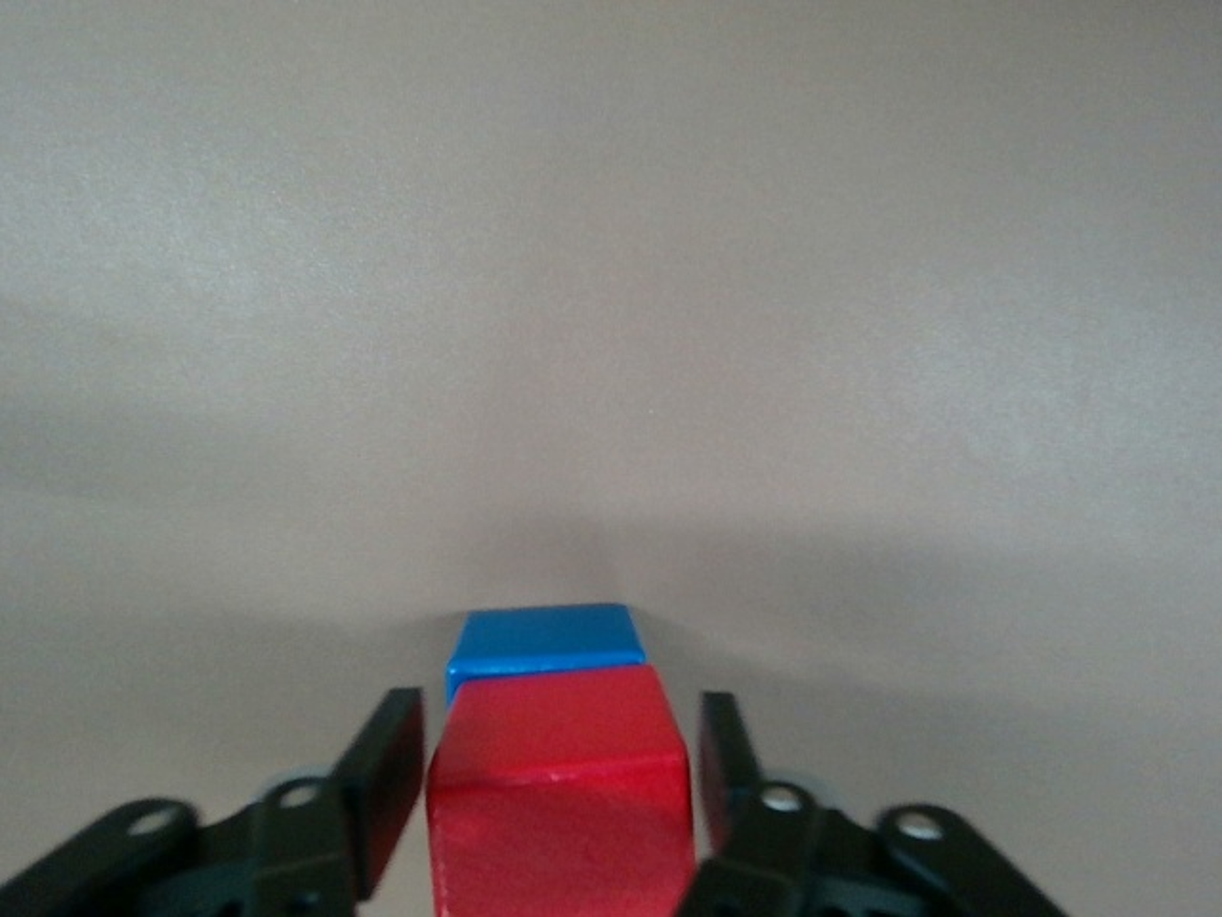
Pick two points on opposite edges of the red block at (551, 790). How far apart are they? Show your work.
Physical span ≈ 4.7 cm
Opposite edges: (428, 790), (688, 790)
Span in pixels = 688 − 428 = 260 px
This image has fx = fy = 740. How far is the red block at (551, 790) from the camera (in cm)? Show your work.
Distance = focal length × physical span ÷ span in pixels = 740 × 4.7 ÷ 260 = 13.4 cm
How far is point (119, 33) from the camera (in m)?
0.204
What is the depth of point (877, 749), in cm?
23.5
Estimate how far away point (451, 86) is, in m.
0.213
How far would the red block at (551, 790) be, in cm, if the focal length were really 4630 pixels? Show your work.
Distance = focal length × physical span ÷ span in pixels = 4630 × 4.7 ÷ 260 = 83.7 cm
